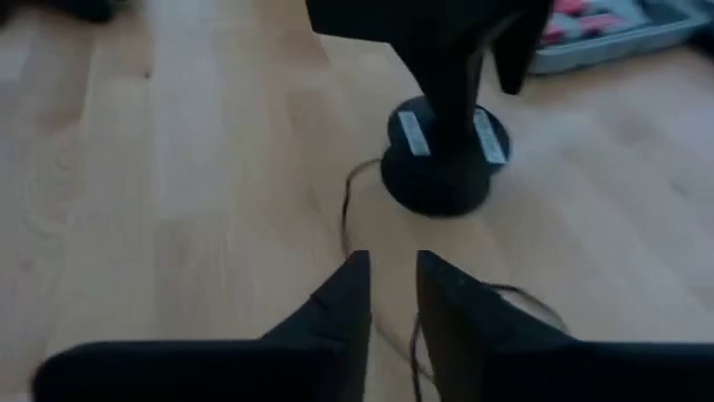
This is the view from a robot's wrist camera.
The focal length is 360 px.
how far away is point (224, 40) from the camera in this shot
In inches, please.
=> I'd estimate 11.6 inches.
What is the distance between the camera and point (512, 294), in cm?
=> I'd estimate 18.5 centimetres.
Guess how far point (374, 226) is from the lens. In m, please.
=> About 0.203 metres from the camera.
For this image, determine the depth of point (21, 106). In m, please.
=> The camera is 0.234 metres from point (21, 106).
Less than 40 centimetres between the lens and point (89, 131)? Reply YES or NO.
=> YES.
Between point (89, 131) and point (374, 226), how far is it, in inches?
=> Around 7.4 inches, point to point.
